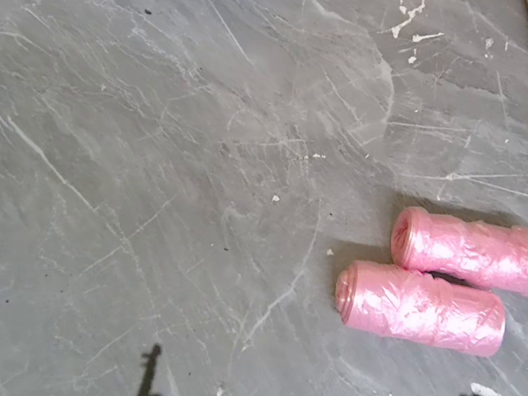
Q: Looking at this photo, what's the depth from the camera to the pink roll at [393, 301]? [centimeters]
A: 27.6 cm
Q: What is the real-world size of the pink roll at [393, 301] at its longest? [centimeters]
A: 10.3 cm
